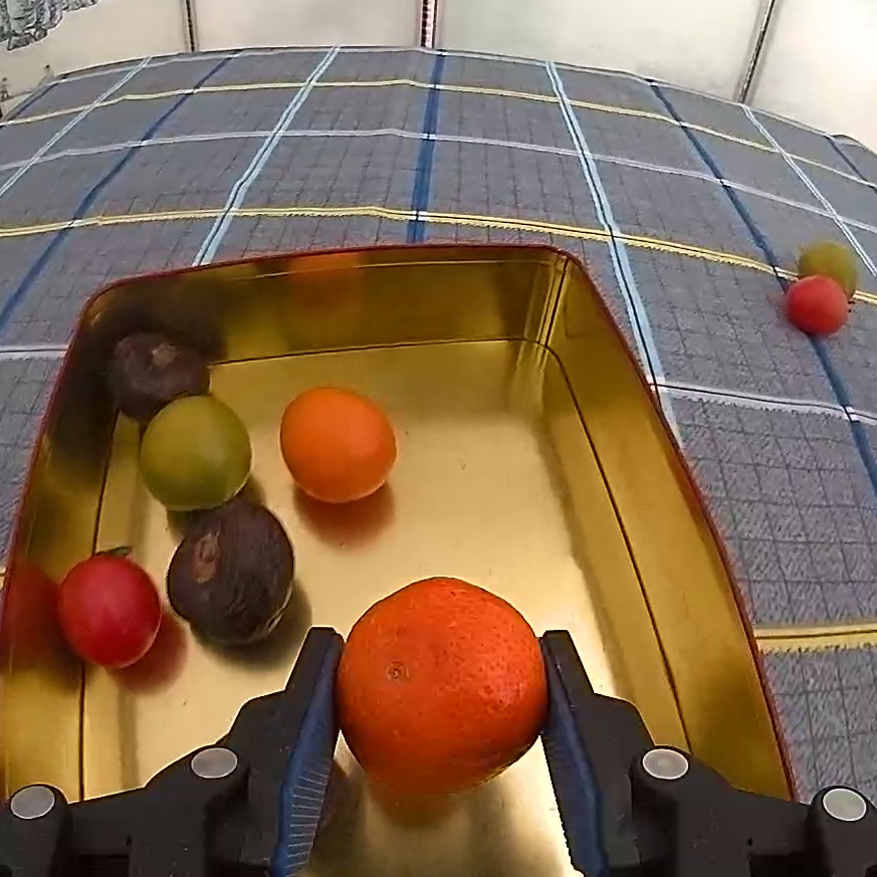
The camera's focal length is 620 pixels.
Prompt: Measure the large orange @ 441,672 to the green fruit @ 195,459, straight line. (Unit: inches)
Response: 4.4

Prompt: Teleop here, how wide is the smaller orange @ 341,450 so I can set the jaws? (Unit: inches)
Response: 1.4

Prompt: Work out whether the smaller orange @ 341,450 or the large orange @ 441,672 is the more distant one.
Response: smaller orange

